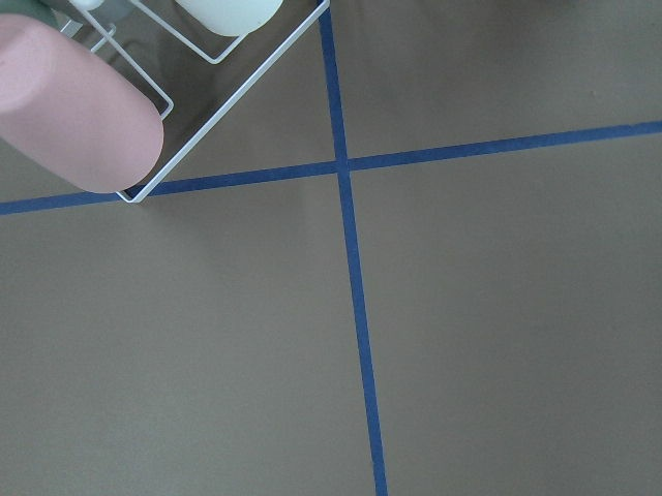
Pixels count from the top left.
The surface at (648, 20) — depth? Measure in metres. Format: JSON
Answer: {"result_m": 0.381}
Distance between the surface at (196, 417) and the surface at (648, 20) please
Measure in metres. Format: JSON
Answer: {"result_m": 0.494}
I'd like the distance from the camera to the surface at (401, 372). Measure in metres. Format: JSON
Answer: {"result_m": 0.407}
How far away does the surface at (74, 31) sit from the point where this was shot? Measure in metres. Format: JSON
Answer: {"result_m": 0.386}
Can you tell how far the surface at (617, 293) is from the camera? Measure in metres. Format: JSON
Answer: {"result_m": 0.399}
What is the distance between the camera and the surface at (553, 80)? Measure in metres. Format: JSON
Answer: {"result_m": 0.386}
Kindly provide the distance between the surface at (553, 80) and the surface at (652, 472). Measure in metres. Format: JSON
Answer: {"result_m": 0.344}
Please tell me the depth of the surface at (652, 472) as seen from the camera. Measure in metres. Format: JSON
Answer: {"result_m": 0.411}
